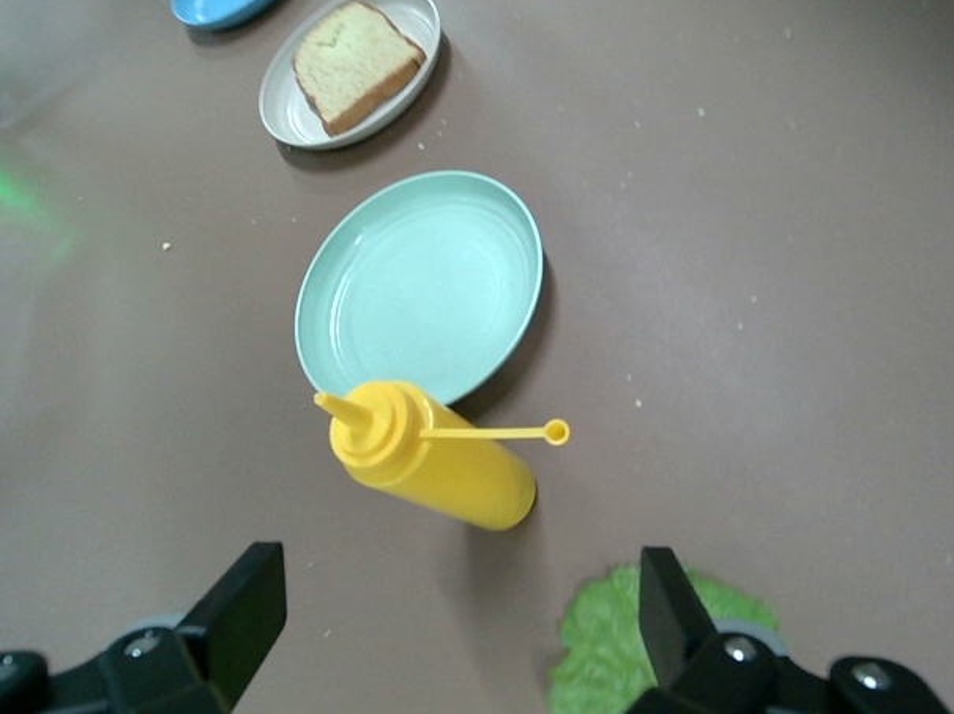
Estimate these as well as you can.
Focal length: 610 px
<question>Compute the lateral displacement of the mint green plate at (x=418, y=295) from the center of the fingertips. I need it in mm.</question>
<answer>Maybe 54 mm to the left.</answer>
<question>how far is the hand from the yellow squeeze bottle at the finger tips
I need it in mm.</question>
<answer>About 86 mm straight-line.</answer>
<question>How far is the mint green plate in front of your fingers, counting only the gripper's forward direction (mm)?</question>
<answer>The mint green plate is 304 mm ahead.</answer>
<question>How far is the mint green plate displaced vertically from the end effector's aim, in the end effector frame (mm)?</question>
<answer>57 mm up in the tool frame.</answer>
